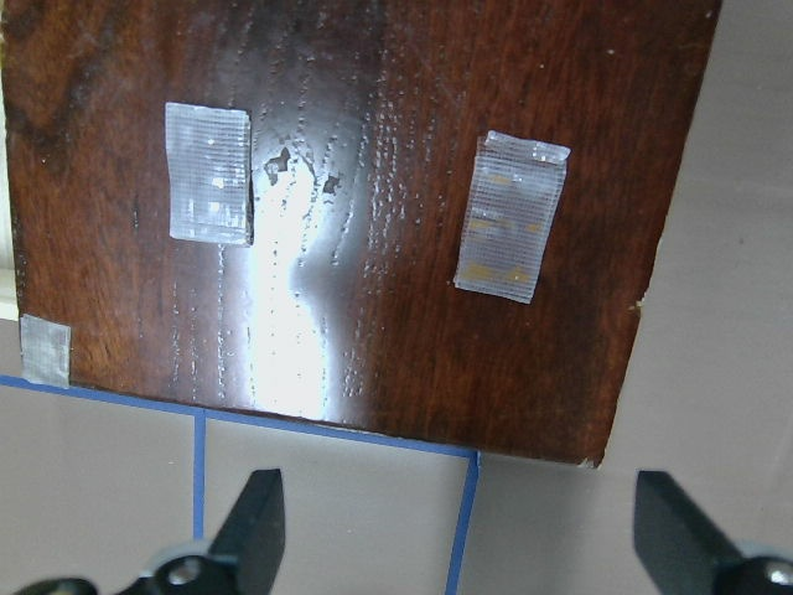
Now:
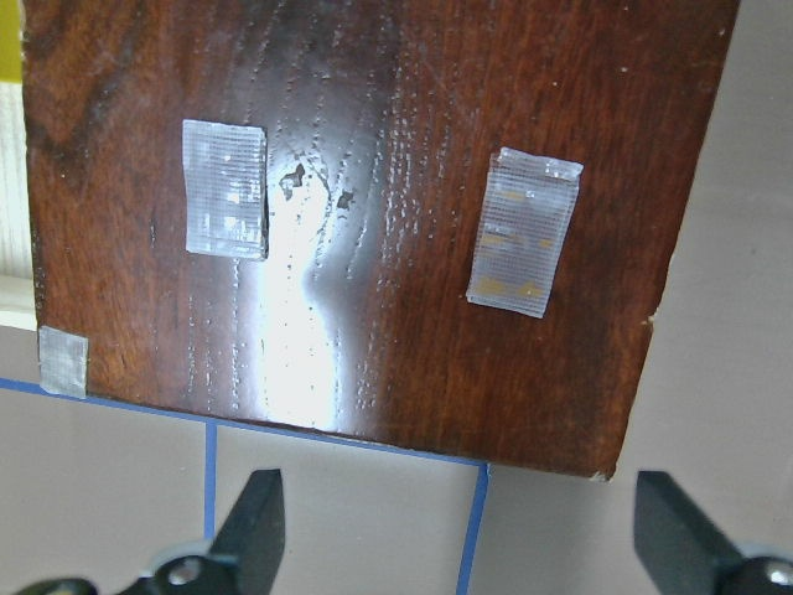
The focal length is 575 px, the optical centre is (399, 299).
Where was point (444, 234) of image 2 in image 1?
[431, 219]
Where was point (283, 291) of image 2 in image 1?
[268, 278]
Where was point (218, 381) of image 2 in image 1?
[204, 369]
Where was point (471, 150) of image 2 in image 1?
[458, 134]
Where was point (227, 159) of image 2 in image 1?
[211, 143]
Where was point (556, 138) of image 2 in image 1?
[544, 121]
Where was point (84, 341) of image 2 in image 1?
[67, 330]
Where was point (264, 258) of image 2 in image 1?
[249, 244]
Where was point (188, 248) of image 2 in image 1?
[172, 234]
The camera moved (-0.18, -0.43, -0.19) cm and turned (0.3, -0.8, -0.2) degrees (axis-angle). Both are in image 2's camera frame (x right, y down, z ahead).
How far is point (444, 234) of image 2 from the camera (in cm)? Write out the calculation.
In image 1: (431, 219)
Lens distortion: small
With the camera's turn undone = (431, 219) rotated by (-0.3, 0.8, 0.2) degrees = (439, 222)
Shift in y = 222 − 234 = -12 px
Pixels from centre = 222 − 299 = -77 px
Depth = (focal length × move down − pixels from centre × move ahead) ÷ shift = (575 × (-0.43) − (-77) × (-0.19)) ÷ (-12) = (-247.25 − 14.63) ÷ (-12) = -261.88 ÷ (-12) = 21.8 cm
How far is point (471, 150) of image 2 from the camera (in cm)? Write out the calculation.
In image 1: (458, 134)
Lens distortion: small
With the camera's turn undone = (458, 134) rotated by (-0.3, 0.8, 0.2) degrees = (467, 137)
Shift in y = 137 − 150 = -13 px
Pixels from centre = 137 − 299 = -162 px
Depth = (focal length × move down − pixels from centre × move ahead) ÷ shift = (575 × (-0.43) − (-162) × (-0.19)) ÷ (-13) = (-247.25 − 30.78) ÷ (-13) = -278.03 ÷ (-13) = 21.4 cm
